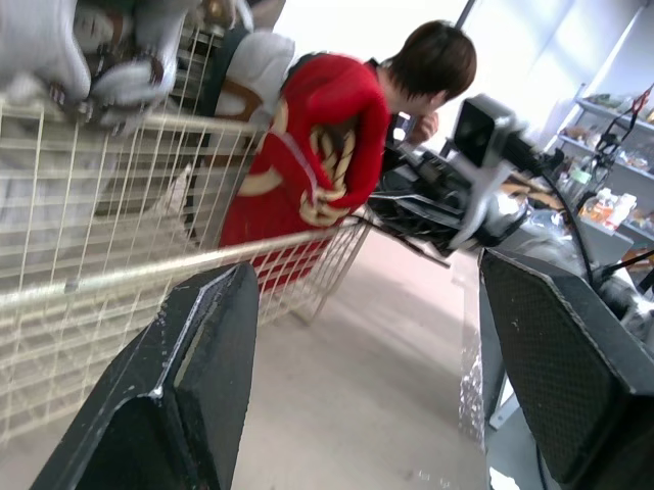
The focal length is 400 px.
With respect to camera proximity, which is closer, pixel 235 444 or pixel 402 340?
pixel 235 444

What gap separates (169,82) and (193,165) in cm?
9.9

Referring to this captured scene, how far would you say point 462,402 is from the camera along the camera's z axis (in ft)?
1.06

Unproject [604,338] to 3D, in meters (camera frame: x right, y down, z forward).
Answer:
(0.042, 0.015, 0.061)

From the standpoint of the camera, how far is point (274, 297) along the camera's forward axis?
0.33 metres

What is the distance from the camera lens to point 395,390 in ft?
0.99

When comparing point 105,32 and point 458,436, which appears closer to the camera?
point 105,32

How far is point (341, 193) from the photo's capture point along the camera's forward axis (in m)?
0.22

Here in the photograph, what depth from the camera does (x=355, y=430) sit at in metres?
0.25

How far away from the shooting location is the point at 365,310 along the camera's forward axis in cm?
38.7

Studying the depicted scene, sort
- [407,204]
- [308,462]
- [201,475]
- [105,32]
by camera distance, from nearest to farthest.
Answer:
[201,475] → [105,32] → [308,462] → [407,204]

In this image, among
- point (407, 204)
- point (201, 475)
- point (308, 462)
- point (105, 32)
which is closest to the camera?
point (201, 475)

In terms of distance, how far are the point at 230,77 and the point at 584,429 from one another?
25.8cm

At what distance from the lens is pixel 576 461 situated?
0.06 m

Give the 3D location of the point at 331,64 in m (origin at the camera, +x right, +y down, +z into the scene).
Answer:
(0.000, -0.090, 0.204)

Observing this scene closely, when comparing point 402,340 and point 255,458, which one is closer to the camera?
point 255,458

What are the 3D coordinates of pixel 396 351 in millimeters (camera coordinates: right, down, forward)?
(57, 94, 348)

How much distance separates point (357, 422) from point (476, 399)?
132mm

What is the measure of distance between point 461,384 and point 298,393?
0.526 ft

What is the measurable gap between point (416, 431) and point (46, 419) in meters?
0.21

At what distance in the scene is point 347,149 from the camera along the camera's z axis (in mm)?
213

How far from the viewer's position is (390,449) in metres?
0.25

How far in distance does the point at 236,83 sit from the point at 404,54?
0.78 m
